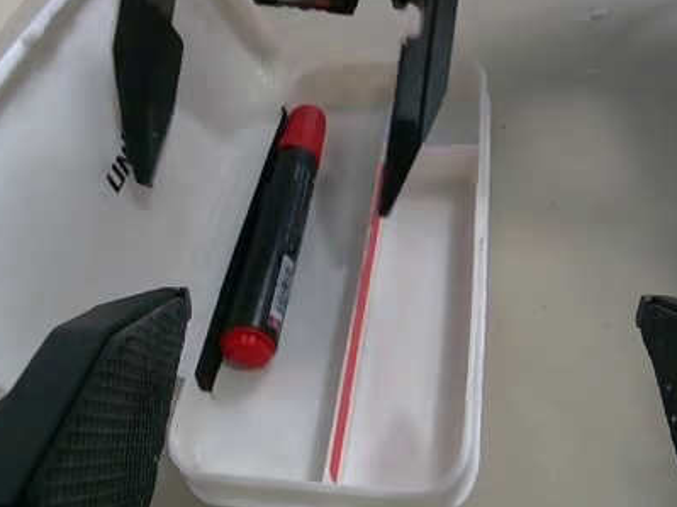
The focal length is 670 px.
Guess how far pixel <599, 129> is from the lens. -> 27.4 centimetres
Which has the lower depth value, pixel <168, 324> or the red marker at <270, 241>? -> pixel <168, 324>
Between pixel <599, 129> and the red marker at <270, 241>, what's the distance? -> 14.6 centimetres
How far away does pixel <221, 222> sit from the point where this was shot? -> 24.7 centimetres
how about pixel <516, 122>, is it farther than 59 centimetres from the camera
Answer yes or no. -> no
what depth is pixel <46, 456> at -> 6.1 centimetres
